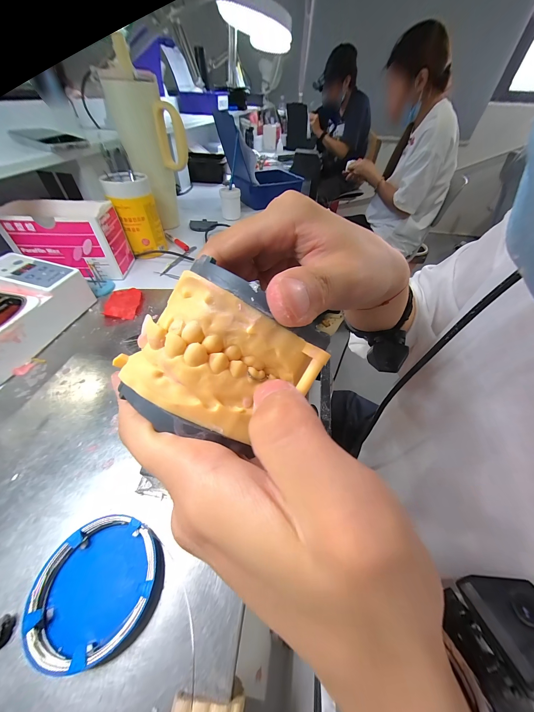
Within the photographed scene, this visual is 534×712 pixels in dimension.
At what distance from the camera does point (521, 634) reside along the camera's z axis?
9.9cm

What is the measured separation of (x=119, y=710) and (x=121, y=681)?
0.43 inches

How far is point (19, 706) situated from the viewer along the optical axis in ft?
0.46

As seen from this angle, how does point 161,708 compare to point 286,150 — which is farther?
point 286,150

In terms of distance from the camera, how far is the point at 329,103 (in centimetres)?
163.5

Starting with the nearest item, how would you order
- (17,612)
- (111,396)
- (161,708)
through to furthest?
1. (161,708)
2. (17,612)
3. (111,396)

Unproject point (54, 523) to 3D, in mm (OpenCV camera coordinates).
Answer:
(-178, 140, 198)

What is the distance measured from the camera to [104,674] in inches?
5.84

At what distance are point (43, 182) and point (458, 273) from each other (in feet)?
2.36

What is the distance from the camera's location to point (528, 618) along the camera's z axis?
0.10 meters

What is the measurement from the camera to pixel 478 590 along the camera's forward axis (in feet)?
0.37

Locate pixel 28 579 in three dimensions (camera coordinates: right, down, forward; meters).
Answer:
(-0.176, 0.165, 0.174)

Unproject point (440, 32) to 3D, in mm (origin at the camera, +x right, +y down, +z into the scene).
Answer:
(585, -1092, 795)

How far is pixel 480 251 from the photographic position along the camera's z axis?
240 mm

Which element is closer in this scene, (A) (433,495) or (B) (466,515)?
(B) (466,515)

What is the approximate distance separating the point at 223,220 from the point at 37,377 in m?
0.56

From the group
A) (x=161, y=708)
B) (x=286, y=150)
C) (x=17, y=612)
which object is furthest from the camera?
(x=286, y=150)

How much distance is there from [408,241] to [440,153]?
1.043ft

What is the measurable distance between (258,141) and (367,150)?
103.3 cm

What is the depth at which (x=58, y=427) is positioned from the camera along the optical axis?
25.2cm

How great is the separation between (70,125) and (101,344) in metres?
0.64

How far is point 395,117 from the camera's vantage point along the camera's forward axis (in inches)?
35.84

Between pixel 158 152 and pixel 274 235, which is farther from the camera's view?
pixel 158 152
